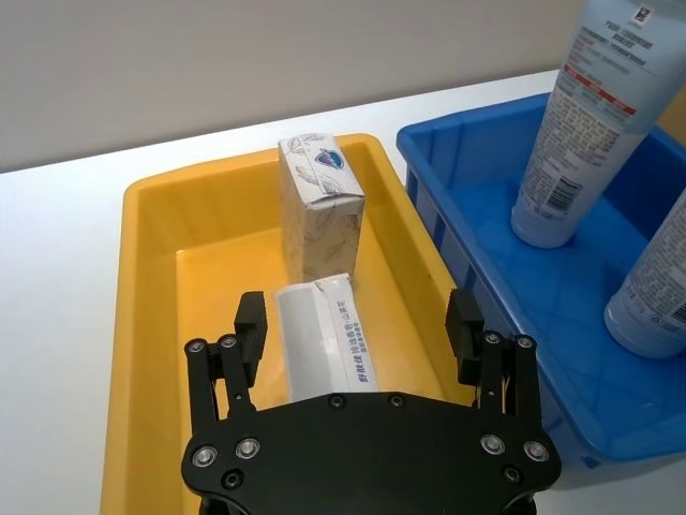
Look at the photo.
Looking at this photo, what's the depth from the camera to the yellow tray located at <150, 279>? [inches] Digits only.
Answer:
10.6
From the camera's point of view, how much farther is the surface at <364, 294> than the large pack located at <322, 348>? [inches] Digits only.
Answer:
5.4
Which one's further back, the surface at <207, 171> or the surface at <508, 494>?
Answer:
surface at <207, 171>
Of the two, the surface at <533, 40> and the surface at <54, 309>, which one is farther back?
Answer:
surface at <533, 40>
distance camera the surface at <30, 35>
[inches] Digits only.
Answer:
12.3
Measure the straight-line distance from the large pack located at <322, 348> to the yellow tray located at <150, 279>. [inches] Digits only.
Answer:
6.1
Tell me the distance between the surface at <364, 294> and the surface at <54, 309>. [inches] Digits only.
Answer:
9.2
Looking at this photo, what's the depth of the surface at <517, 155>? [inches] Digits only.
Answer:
13.9
